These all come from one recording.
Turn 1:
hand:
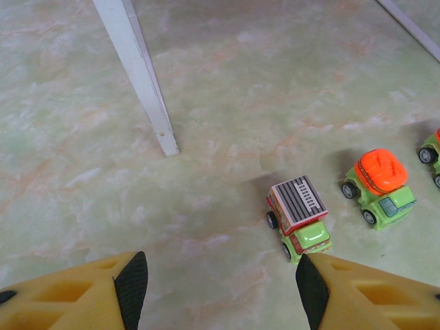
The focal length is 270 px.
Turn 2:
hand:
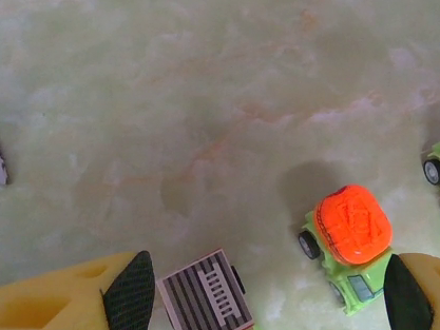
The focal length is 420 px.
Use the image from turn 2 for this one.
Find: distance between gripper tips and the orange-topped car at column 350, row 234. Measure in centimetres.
7.4 centimeters
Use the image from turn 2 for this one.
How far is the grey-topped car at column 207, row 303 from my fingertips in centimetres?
6.5 centimeters
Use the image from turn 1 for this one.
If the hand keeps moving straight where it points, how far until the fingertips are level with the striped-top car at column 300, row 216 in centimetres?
6.1 centimeters
